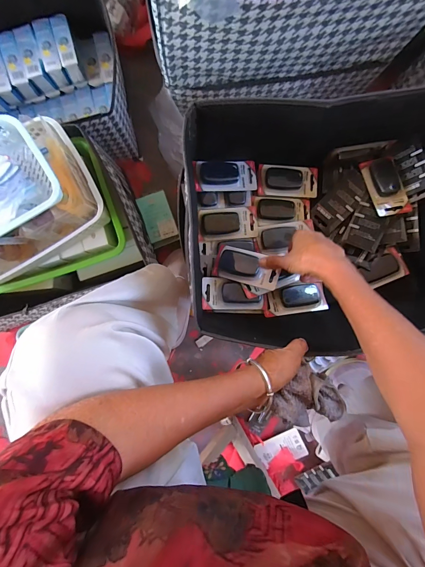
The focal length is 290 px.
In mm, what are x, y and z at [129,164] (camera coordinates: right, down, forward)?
(-198, -283, 690)

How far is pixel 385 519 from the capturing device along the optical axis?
1.005 ft

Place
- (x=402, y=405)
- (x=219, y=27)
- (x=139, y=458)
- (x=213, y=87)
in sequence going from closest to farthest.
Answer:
1. (x=139, y=458)
2. (x=402, y=405)
3. (x=219, y=27)
4. (x=213, y=87)

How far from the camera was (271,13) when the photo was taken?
37.2 centimetres

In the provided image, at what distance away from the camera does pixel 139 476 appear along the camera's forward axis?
293 millimetres

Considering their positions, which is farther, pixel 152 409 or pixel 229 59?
pixel 229 59

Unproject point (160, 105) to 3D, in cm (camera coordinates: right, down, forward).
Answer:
(-10.6, -36.3, 59.3)

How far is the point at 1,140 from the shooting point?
40.9 cm

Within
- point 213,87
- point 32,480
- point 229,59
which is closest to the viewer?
point 32,480

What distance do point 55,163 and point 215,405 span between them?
422 millimetres

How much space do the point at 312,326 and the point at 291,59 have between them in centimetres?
43.2

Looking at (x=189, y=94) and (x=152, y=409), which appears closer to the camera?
(x=152, y=409)

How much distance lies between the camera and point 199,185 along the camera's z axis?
49.7cm

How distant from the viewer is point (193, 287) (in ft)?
1.194

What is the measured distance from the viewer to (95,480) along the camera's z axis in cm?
20.6

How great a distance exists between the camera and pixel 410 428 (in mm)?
260

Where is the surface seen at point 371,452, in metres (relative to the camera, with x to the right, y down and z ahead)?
(0.208, 0.220, 0.379)

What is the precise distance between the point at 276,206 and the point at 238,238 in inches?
3.31

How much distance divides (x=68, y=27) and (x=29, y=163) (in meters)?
0.365

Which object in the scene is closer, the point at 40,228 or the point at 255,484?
the point at 255,484

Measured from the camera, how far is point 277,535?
22.7 centimetres

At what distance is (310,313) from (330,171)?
26.7cm

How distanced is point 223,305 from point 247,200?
0.641 feet
